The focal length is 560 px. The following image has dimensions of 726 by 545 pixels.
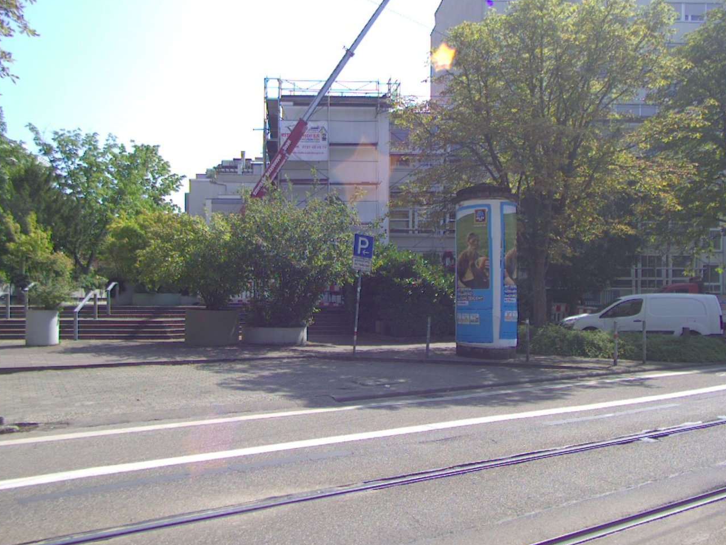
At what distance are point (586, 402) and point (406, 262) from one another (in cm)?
1142

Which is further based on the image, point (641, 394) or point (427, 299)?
point (427, 299)

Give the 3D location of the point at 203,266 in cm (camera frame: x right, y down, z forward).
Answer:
(-444, -17, 1518)

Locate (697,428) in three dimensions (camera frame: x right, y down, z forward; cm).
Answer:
(405, 184, 712)

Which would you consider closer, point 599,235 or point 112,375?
point 112,375

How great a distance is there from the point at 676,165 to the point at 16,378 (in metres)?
16.5

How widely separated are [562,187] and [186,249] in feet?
37.4

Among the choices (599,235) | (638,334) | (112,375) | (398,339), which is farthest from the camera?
(599,235)

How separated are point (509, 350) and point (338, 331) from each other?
8.16m

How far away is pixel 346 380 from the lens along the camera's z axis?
10.7 meters

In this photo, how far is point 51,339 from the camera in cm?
1509

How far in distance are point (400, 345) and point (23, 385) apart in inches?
409

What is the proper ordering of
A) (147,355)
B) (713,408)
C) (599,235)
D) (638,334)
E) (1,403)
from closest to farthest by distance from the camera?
(1,403) → (713,408) → (147,355) → (638,334) → (599,235)

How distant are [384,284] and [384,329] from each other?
96.1 inches

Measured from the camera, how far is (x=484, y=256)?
1429 cm

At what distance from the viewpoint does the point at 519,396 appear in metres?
9.50

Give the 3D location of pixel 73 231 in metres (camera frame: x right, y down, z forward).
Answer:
(-16.55, -2.26, 30.52)

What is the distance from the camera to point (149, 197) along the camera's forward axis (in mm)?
42189

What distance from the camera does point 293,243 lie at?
15766 millimetres

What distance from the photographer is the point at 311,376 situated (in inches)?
437

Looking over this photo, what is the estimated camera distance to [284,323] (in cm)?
1686

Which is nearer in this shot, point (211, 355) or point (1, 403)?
point (1, 403)

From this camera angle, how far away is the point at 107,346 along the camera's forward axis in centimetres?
1464
